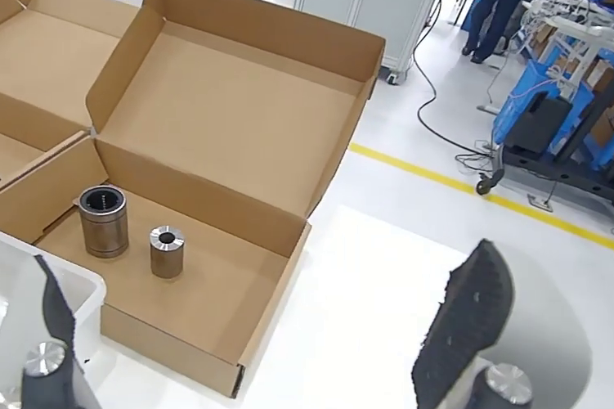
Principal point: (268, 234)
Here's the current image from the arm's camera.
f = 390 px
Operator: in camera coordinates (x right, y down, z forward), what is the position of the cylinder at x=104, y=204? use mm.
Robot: (-178, -30, 446)
